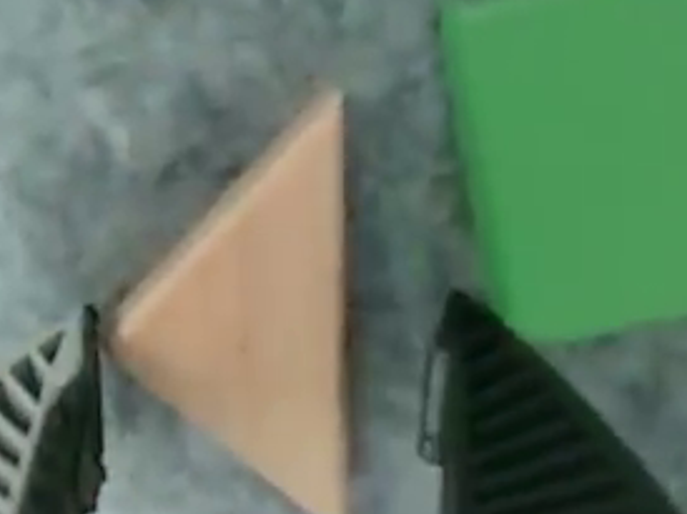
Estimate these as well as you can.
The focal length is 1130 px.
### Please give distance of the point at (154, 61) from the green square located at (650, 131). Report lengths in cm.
4.9 centimeters

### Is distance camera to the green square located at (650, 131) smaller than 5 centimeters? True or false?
false

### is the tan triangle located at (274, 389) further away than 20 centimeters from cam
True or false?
false

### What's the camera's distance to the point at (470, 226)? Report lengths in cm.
12.2 centimeters

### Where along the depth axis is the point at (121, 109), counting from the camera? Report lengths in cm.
11.3 centimeters

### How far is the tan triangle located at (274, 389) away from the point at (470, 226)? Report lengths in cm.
2.7 centimeters

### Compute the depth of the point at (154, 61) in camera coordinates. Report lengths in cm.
11.3 centimeters

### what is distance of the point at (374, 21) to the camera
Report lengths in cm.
11.4 centimeters

